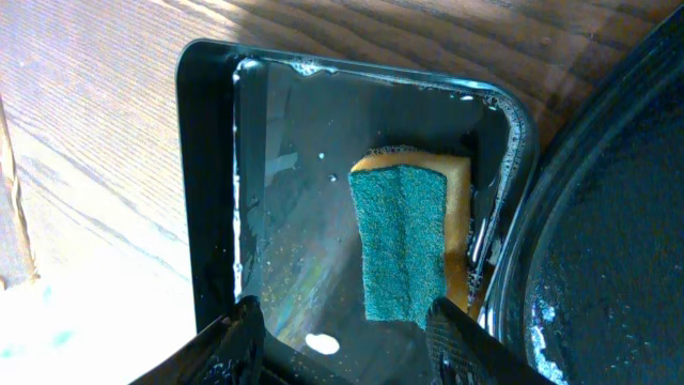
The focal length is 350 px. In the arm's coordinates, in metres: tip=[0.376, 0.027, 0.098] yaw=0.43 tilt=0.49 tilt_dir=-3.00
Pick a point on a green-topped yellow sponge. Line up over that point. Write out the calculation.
Green-topped yellow sponge: at (402, 246)
Going straight down, the gripper lands at: (418, 221)
Gap right in the image ≈ -0.007 m
Gap up in the image ≈ -0.015 m
Image right, in the arm's axes = (cos(yaw), sin(yaw)) = (cos(0.43), sin(0.43)) = (0.909, 0.417)
Image up, in the arm's axes = (-sin(yaw), cos(yaw)) = (-0.417, 0.909)
Move = gap right × image right + gap up × image up = -0.007 × (0.909, 0.417) + (-0.015) × (-0.417, 0.909) = (0.000, -0.017) m
New position = tip + move = (0.376, 0.027) + (0.000, -0.017) = (0.376, 0.010) m
Length of the move = √(0.000² + (-0.017)²) = 0.017 m
Lined up to begin with (within 0.02 m)? 0.017 < 0.02, so yes
